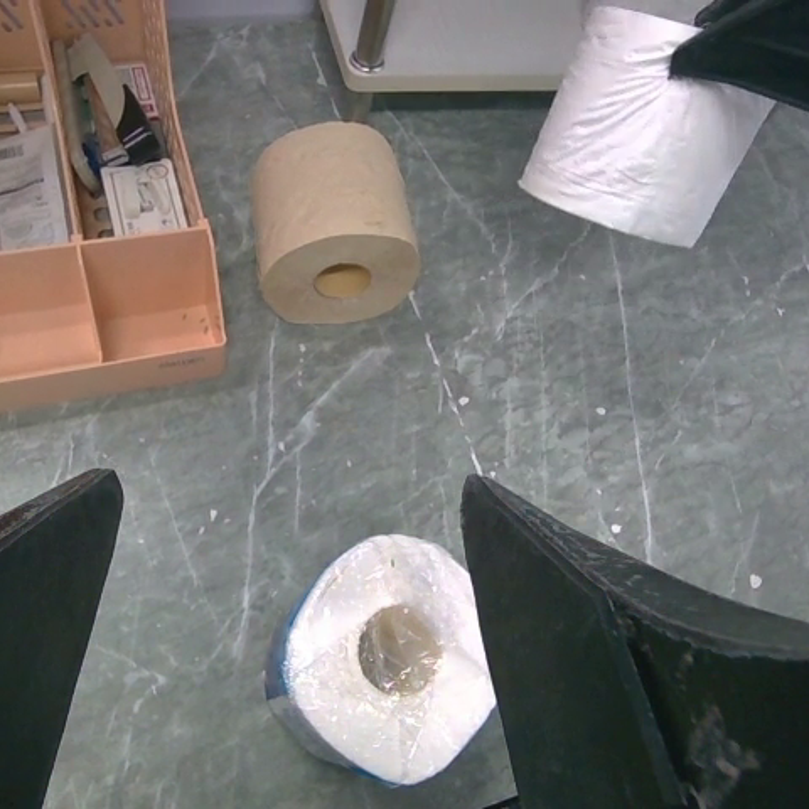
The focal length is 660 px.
Find the left/right offset of the tan roll located at (337, 243) relative to the tips of the gripper. [centimeters]
Answer: 1.0 cm to the right.
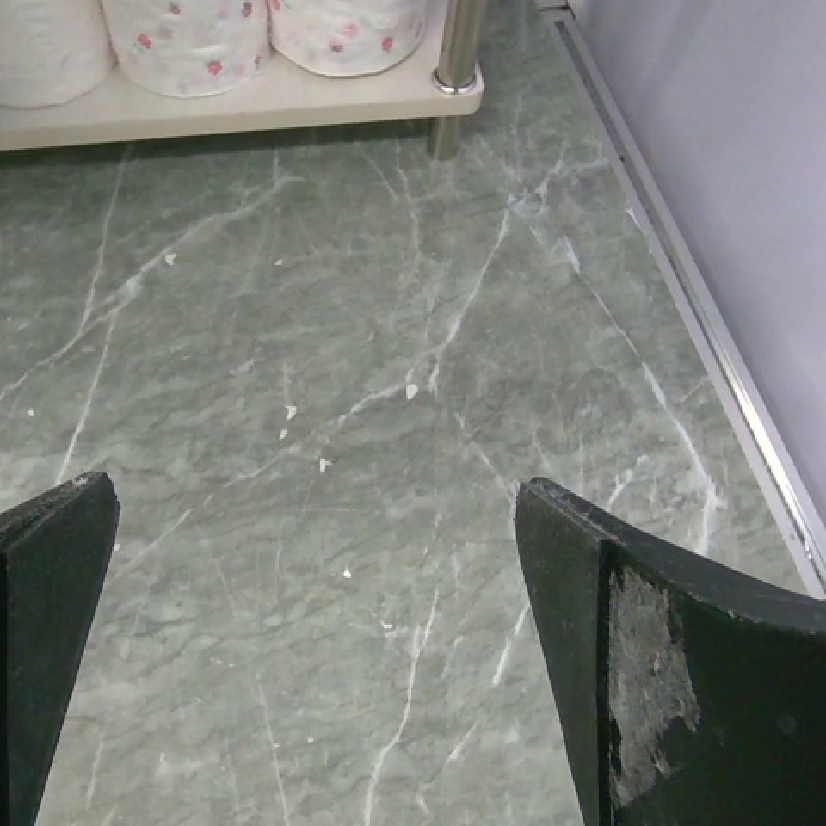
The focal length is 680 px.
Find the left/right offset of the white paper towel roll located at (24, 52) relative to the tips of the gripper.
[A] 19.3 cm to the left
[B] 19.3 cm to the right
Answer: [A] 19.3 cm to the left
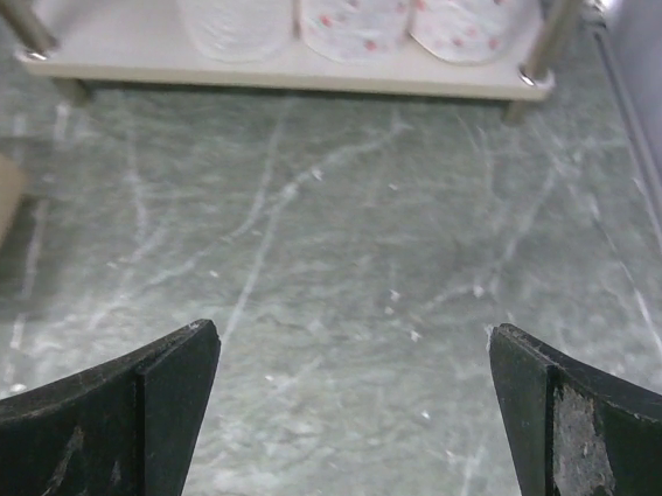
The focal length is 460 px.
Find the left/right offset of the white paper towel roll located at (346, 29) relative to the tips of the gripper.
[A] 2.0 cm to the right
[B] 2.0 cm to the left
Answer: [B] 2.0 cm to the left
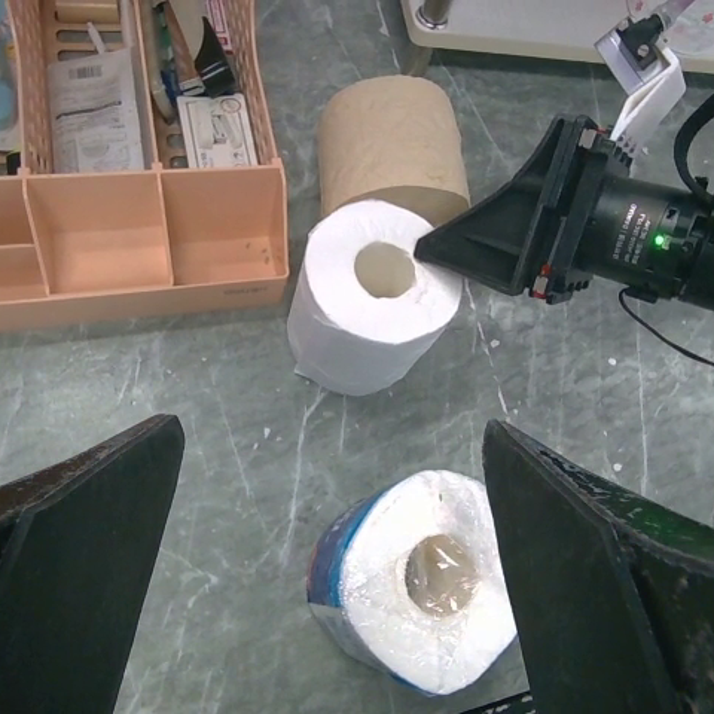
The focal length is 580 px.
Find the left/right offset of the tan-brown roll located at (390, 137) relative to the tips of the gripper.
[A] 2.1 cm to the left
[B] 2.1 cm to the right
Answer: [B] 2.1 cm to the right
